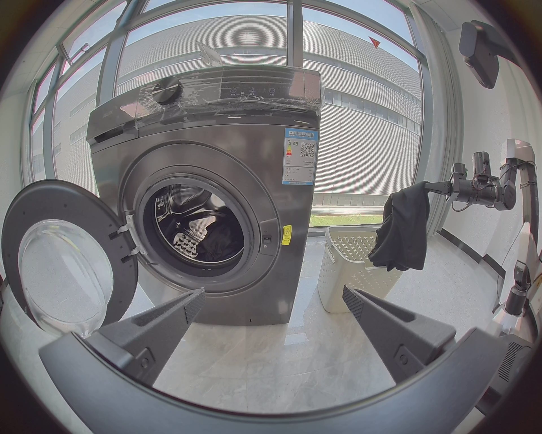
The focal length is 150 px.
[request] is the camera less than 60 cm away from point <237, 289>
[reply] Yes.
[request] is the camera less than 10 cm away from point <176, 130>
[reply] No.
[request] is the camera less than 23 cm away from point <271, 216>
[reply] No.
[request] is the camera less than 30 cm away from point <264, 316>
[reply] No.
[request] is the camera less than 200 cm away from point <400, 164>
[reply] Yes.
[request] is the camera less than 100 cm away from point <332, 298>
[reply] Yes.
